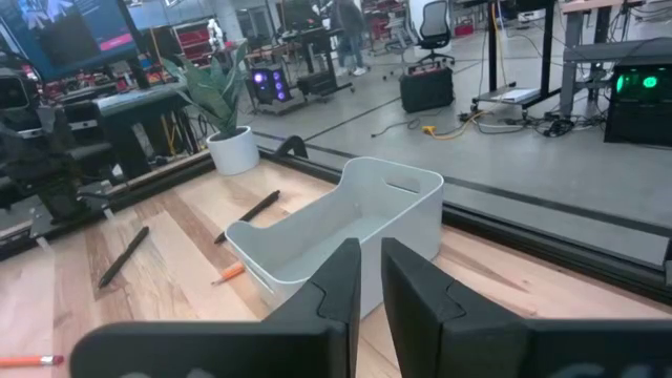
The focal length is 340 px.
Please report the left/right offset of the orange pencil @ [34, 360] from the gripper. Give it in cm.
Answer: That's 31.6 cm to the left.
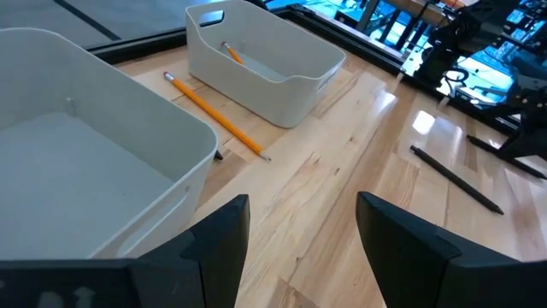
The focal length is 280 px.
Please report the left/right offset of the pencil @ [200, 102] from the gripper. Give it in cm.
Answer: That's 10.5 cm to the left.
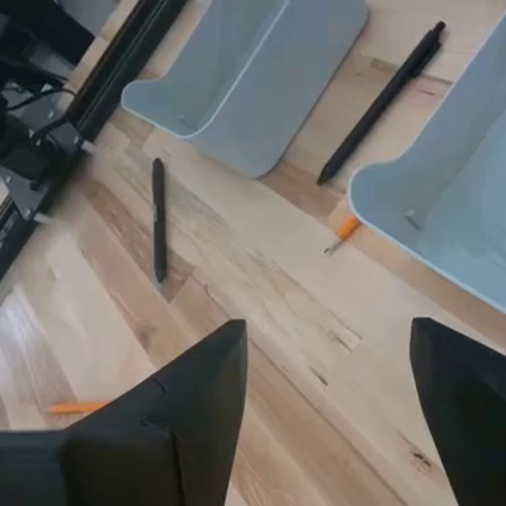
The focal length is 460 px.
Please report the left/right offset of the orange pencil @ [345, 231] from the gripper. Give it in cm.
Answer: That's 3.0 cm to the right.
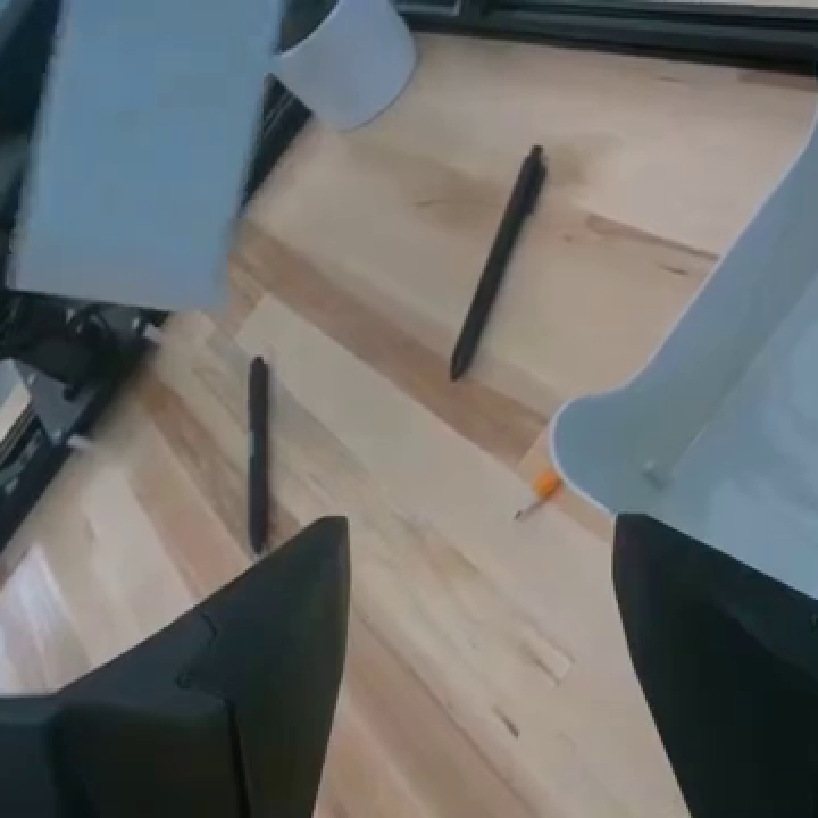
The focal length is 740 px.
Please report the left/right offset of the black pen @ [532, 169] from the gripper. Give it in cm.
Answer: That's 5.6 cm to the right.
